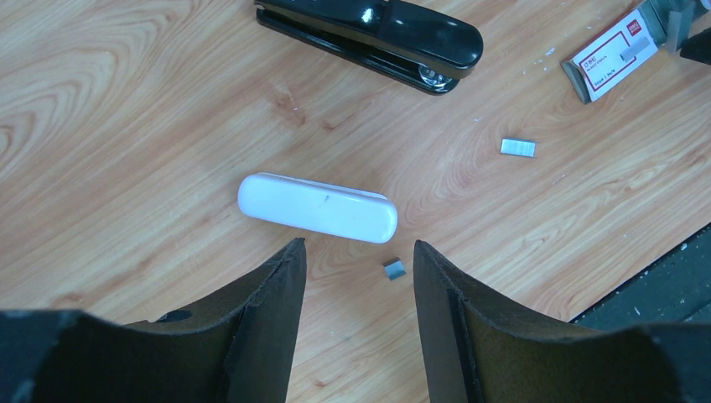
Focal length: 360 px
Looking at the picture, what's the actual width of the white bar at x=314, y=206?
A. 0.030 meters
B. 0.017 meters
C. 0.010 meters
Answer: A
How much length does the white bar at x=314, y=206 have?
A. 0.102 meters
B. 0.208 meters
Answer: A
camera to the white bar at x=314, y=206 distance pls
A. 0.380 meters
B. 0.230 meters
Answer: B
